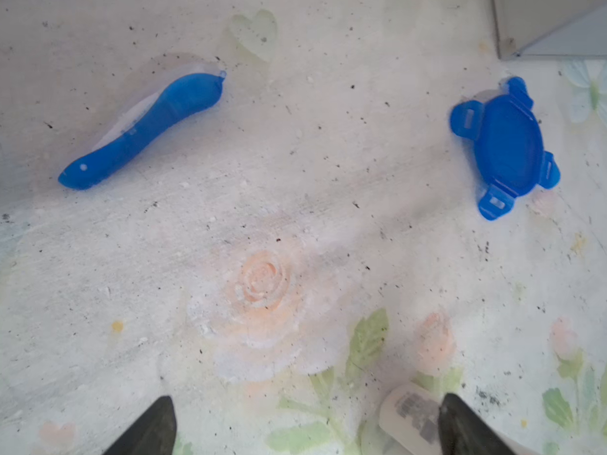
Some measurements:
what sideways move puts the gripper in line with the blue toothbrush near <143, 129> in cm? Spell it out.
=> Ten centimetres to the left.
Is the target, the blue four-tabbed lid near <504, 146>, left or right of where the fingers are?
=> Right.
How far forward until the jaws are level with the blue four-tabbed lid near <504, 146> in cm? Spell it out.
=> Twenty-three centimetres.
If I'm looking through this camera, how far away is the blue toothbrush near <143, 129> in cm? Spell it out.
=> Nineteen centimetres.
